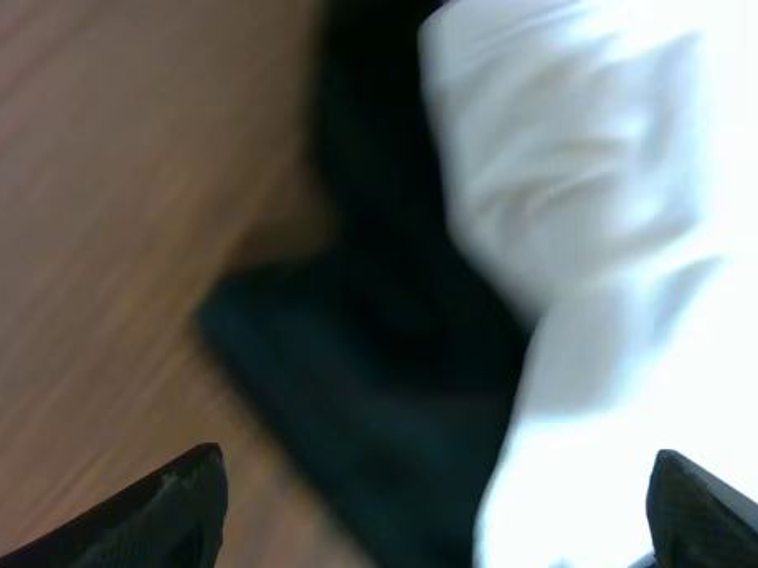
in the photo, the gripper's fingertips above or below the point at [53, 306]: below
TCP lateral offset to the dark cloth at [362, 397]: left: 0.023 meters
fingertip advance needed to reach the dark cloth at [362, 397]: 0.062 meters
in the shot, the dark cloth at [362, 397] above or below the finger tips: above
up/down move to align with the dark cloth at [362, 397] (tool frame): down: 0.024 meters
